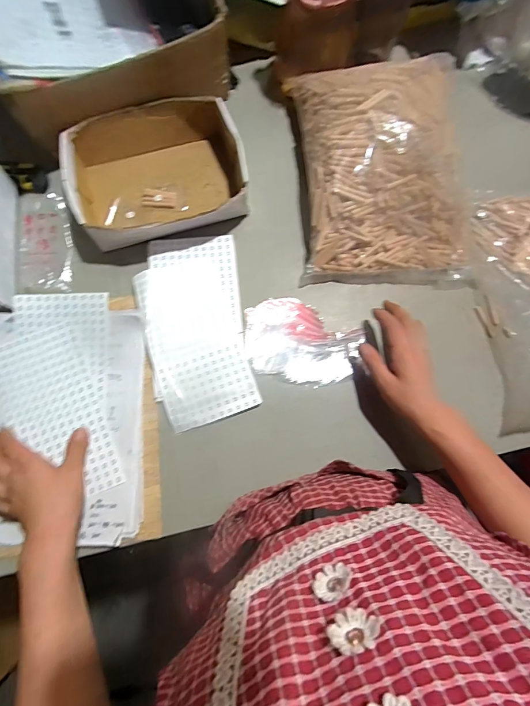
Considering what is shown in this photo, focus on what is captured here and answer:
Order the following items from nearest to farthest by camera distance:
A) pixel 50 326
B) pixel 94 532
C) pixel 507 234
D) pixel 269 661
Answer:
pixel 269 661
pixel 94 532
pixel 50 326
pixel 507 234

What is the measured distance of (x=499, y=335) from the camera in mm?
523

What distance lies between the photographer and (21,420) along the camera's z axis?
1.489 feet

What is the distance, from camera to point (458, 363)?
1.750ft

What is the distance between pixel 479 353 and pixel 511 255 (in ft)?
0.574

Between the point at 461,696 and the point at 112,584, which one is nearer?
the point at 461,696

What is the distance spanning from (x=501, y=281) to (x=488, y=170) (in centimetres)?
32.5

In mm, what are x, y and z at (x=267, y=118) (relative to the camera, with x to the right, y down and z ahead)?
(3, -405, 604)

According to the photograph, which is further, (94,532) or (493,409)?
(493,409)

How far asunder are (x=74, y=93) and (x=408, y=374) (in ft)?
1.850

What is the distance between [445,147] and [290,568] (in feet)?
1.862

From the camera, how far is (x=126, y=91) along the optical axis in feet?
1.633

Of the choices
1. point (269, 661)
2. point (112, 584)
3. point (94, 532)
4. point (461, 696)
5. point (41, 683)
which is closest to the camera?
point (461, 696)

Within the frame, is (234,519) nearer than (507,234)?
Yes

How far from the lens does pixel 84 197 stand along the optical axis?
523 millimetres

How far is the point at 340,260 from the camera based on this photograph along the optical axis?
1.670 feet

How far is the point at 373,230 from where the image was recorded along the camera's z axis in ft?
1.657

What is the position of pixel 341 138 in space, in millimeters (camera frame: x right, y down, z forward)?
(106, -297, 484)

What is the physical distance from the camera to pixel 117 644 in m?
1.116

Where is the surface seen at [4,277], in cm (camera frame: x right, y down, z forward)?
(-35.7, -10.4, 48.1)

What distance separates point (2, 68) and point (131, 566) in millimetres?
1350

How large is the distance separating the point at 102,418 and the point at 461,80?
2.752 ft

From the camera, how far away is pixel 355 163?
48.6 cm
